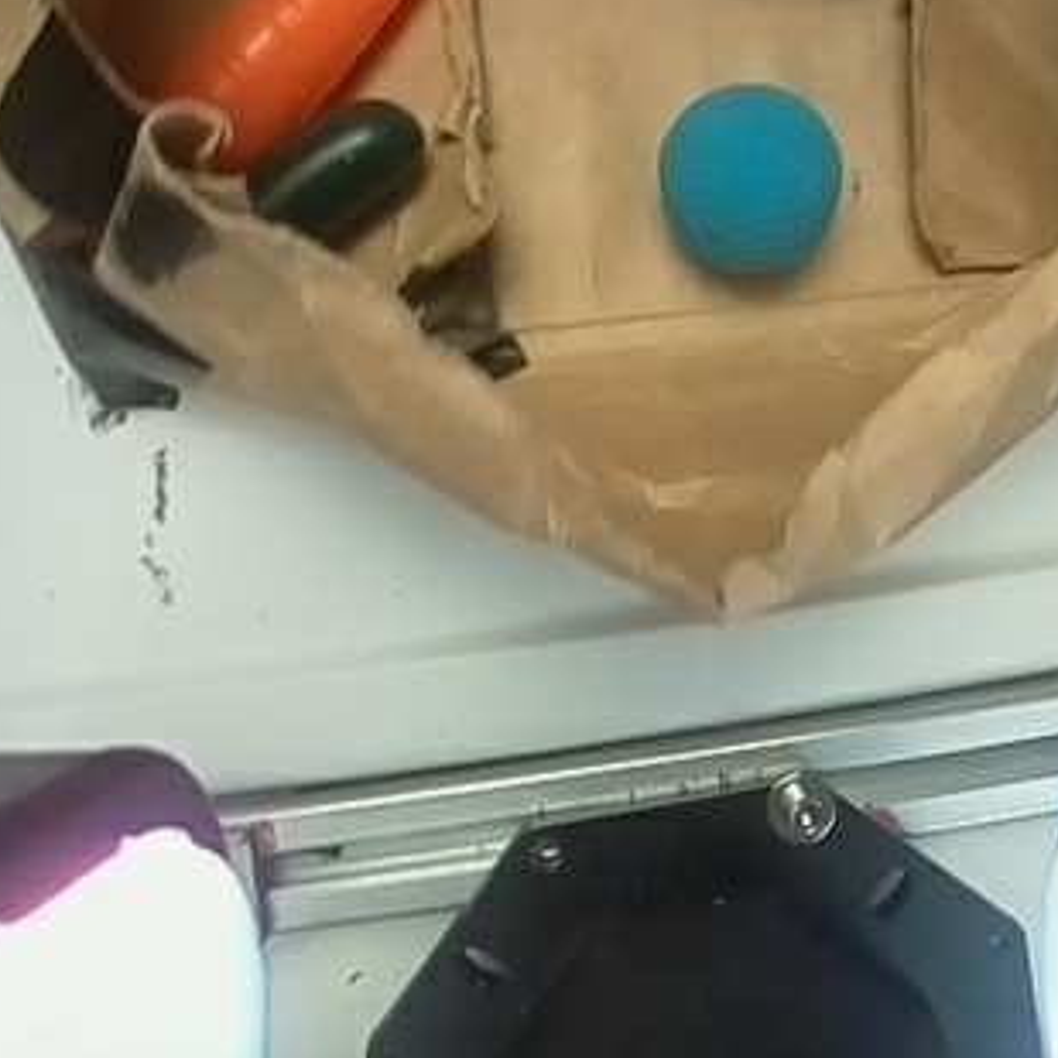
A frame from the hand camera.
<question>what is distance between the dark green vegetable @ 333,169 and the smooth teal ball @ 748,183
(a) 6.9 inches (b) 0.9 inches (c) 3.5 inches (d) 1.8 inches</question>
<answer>(c)</answer>
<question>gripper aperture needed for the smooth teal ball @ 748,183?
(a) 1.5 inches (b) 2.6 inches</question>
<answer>(a)</answer>
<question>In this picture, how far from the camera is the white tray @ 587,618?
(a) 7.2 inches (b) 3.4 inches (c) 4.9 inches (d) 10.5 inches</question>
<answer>(d)</answer>
